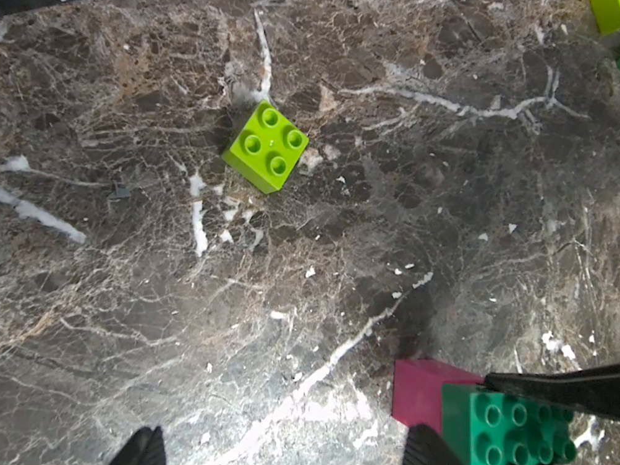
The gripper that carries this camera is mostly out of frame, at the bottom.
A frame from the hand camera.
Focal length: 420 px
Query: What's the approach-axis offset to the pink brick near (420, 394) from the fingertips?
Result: 9.6 centimeters
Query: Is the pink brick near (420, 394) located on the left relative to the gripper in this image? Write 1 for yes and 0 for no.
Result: 0
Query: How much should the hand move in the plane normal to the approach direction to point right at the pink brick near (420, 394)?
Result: right: 7.8 centimeters, down: 9.9 centimeters
